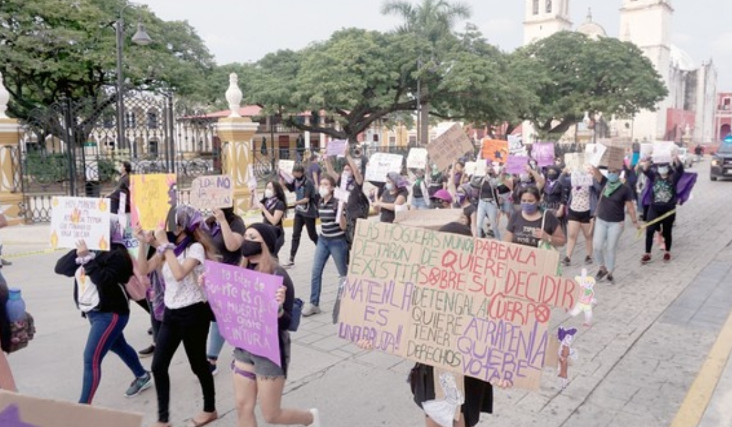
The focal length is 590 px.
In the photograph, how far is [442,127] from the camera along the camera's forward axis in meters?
44.6

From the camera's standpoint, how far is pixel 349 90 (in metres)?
29.7

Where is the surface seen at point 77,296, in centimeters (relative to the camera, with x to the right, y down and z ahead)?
(-210, 60, 428)

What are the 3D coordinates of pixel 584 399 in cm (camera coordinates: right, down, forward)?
(173, 147, 464)

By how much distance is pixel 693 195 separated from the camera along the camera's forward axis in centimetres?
2045

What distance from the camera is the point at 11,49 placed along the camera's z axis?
23.3 meters

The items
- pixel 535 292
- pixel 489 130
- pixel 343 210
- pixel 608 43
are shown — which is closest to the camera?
pixel 535 292

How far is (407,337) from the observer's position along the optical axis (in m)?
3.21

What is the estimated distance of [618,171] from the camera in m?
8.38

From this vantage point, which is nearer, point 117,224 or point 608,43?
point 117,224

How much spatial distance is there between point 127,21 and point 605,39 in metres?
37.6

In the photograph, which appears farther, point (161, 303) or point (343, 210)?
point (343, 210)

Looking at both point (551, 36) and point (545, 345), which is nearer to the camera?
point (545, 345)

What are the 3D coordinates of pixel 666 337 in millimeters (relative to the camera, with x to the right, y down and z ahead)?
(3109, 1278, 6054)

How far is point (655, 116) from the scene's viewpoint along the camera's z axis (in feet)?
232

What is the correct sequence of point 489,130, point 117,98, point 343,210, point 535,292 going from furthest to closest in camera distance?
point 489,130 > point 117,98 > point 343,210 > point 535,292

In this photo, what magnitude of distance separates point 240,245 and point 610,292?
5.40m

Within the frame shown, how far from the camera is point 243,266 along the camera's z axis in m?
3.70

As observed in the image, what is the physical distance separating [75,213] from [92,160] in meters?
13.1

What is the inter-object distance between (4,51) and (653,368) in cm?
2531

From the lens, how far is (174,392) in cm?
487

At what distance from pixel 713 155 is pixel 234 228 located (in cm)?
2845

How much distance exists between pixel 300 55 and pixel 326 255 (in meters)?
30.3
